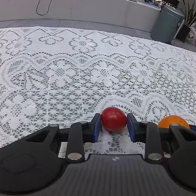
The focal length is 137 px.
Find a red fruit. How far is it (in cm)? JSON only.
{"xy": [114, 121], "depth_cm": 14.5}
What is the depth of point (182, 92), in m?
0.258
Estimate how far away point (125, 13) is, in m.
1.277
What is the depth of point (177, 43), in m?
1.570
